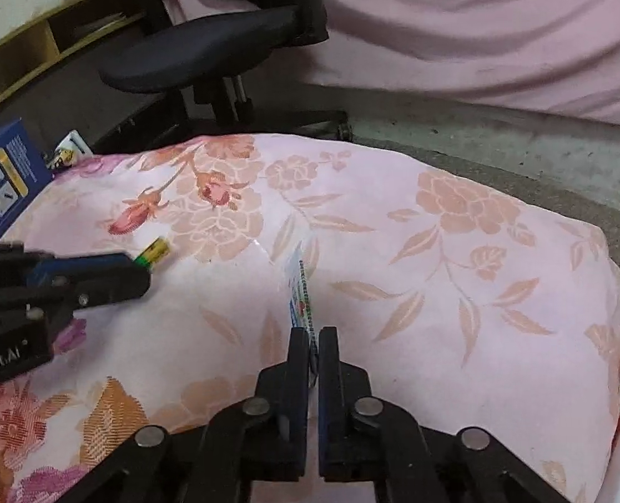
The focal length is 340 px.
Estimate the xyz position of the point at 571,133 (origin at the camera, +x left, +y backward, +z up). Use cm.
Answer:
(-72.2, -69.2, 32.8)

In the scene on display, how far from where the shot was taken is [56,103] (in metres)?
0.74

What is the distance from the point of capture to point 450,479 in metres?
0.06

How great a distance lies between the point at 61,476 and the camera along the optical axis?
0.285 feet

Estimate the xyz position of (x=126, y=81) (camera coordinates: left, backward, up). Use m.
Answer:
(0.365, -0.545, 0.338)

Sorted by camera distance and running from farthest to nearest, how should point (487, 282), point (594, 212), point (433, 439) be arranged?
point (594, 212), point (487, 282), point (433, 439)

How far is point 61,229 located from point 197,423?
0.18 m

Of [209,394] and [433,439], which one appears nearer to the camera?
[433,439]

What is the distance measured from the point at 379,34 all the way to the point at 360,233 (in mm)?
796

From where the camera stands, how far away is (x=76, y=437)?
10.1 centimetres

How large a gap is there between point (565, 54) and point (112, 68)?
1031 millimetres

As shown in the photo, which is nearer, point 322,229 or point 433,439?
point 433,439

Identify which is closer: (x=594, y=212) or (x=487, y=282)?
(x=487, y=282)

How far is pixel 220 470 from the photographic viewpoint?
0.06 metres

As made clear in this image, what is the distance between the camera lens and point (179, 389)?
0.409ft

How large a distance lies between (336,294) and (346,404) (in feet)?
0.26

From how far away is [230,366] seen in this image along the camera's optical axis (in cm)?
13.6

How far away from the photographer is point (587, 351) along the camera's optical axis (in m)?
0.11

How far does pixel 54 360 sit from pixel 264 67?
3.453 ft

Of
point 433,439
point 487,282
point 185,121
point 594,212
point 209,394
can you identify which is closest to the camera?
point 433,439

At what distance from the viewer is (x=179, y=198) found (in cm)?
21.6

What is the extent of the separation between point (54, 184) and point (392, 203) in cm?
30.2

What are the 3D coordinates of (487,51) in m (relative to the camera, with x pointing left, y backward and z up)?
(-0.422, -0.629, 0.478)
